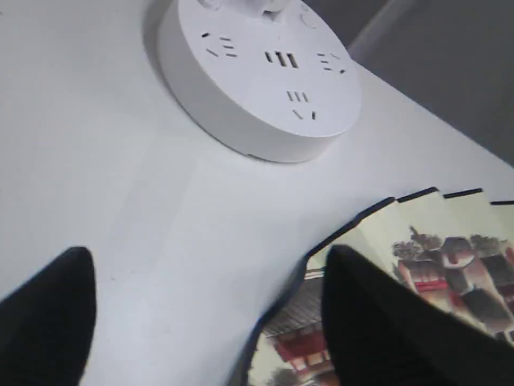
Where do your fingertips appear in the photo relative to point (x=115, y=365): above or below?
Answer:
Above
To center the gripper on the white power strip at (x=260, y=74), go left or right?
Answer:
Right
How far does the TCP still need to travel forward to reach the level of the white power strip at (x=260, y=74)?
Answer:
Roughly 19.5 centimeters
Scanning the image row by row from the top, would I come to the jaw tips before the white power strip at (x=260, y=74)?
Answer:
No
